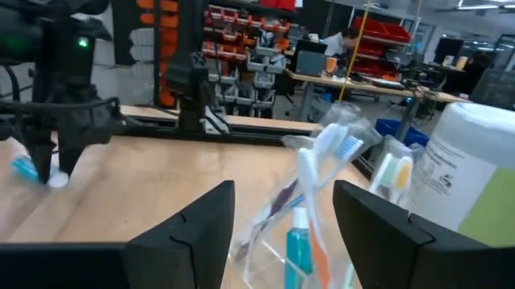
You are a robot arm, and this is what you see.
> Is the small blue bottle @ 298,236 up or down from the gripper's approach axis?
down
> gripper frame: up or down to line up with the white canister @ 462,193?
down
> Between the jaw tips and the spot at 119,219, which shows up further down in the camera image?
the spot at 119,219
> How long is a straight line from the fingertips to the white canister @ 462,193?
196 mm
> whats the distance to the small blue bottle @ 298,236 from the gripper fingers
167 mm
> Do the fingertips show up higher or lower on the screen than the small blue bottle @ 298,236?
higher
